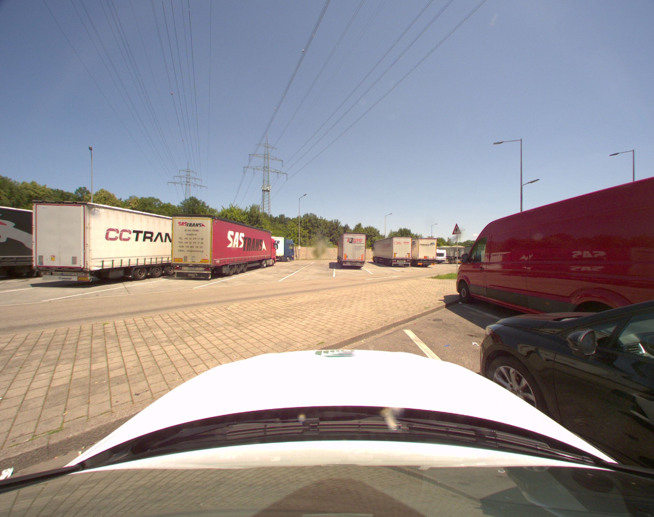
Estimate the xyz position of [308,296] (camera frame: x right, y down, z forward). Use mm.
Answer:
(-795, 1331, 8456)

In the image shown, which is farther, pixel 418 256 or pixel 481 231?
pixel 418 256

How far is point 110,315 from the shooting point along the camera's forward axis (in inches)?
252

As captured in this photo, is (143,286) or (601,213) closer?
(601,213)

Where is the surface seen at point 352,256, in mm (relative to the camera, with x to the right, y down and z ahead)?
(2259, -91, 27010)

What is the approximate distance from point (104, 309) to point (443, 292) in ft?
37.0

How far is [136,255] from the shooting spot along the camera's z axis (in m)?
14.2

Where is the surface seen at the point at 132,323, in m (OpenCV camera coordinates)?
(-4.19, 1.38, 5.15)

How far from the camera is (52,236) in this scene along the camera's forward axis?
11.5 meters

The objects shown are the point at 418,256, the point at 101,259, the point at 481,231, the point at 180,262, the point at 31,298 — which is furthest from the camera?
the point at 418,256

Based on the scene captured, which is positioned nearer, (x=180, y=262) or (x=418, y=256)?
(x=180, y=262)

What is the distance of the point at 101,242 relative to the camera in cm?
1213

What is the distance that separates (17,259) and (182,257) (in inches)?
342

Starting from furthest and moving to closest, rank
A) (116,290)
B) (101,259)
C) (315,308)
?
(101,259) → (116,290) → (315,308)

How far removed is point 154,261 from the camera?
15.6m

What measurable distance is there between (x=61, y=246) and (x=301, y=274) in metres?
13.7

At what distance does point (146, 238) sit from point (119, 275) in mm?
2629

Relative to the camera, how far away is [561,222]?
4.40 m

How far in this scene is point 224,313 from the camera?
6053 mm

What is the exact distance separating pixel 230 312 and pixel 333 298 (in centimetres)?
330

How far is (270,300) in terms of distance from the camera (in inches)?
297

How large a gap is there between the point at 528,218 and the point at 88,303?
13.2 m

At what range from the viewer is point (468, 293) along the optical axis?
7789 mm
